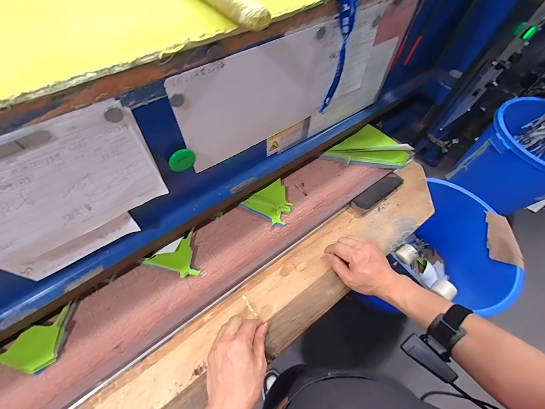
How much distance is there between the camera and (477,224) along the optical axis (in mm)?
1040

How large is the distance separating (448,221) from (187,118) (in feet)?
4.12

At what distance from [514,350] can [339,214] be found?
1.127 feet

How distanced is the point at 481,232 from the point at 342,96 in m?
0.96

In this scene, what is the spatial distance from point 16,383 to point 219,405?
0.32 metres

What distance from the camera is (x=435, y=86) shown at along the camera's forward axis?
0.67 m

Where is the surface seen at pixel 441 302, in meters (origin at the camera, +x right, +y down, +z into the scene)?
(0.262, 0.152, 0.380)

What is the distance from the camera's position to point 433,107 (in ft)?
2.29

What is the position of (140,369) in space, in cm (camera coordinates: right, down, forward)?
(-22.1, 27.7, 41.0)

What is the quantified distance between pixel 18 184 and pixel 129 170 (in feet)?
0.34

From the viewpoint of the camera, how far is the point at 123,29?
266 millimetres

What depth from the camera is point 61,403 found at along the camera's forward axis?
0.36 m

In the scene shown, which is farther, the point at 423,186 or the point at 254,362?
the point at 423,186

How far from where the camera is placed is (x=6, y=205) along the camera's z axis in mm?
257

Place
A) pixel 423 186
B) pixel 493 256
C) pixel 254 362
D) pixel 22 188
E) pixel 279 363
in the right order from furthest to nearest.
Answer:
pixel 279 363 → pixel 493 256 → pixel 423 186 → pixel 254 362 → pixel 22 188

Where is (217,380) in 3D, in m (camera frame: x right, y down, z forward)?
(-0.076, 0.244, 0.339)

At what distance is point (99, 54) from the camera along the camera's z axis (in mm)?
239

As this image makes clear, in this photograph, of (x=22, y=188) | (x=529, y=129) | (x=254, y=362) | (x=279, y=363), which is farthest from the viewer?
(x=529, y=129)

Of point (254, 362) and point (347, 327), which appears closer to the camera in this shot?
point (254, 362)

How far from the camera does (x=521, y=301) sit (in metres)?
1.53

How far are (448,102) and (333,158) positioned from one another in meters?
0.34

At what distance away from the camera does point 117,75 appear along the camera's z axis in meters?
0.24

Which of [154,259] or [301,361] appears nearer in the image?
[154,259]
